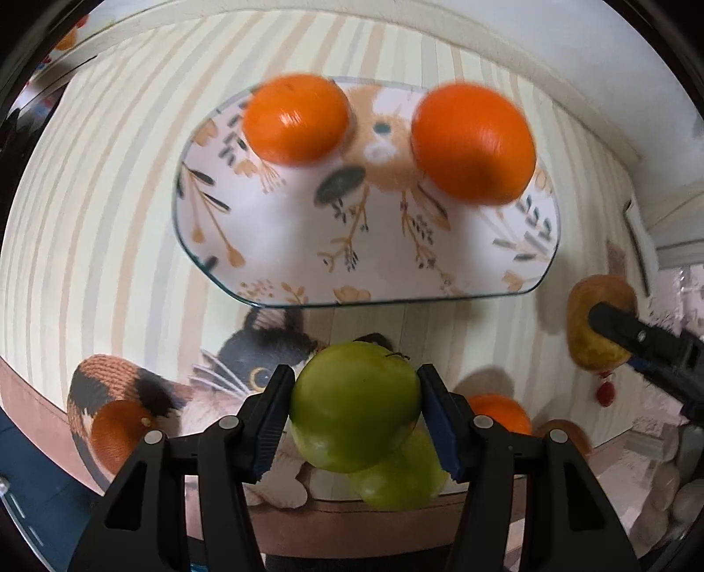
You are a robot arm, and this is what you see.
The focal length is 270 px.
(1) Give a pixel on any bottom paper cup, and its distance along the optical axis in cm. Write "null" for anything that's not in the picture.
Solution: null
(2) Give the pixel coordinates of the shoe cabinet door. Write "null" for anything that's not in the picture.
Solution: null
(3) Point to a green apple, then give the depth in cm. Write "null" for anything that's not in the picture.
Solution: (354, 404), 9.0 centimeters
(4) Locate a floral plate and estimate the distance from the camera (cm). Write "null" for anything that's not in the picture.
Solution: (307, 246), 15.5 centimeters
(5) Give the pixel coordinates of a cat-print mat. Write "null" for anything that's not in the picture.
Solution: (211, 383)
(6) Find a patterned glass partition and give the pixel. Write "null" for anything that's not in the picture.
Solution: null
